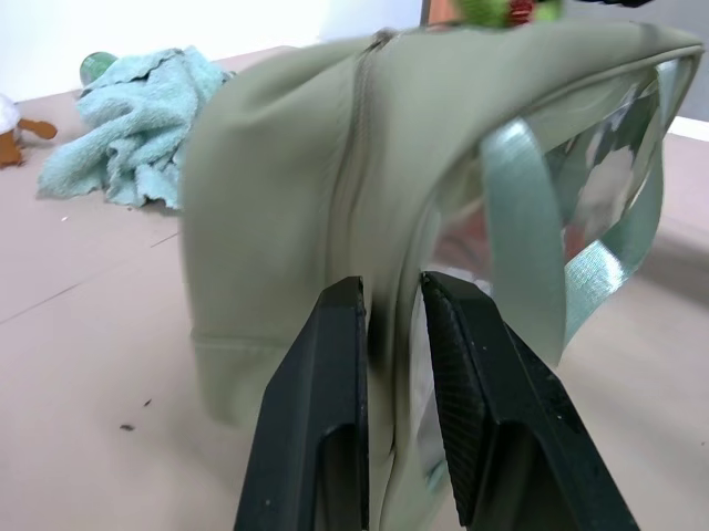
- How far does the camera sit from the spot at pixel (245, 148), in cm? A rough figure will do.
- 10cm, roughly.
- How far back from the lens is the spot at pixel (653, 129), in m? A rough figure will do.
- 0.19m from the camera.
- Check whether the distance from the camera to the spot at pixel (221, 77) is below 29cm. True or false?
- False
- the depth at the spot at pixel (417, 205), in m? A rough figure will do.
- It's about 0.09m away.
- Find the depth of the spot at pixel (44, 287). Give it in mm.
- Maybe 266mm.
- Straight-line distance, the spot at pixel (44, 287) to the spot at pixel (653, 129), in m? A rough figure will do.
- About 0.34m apart.
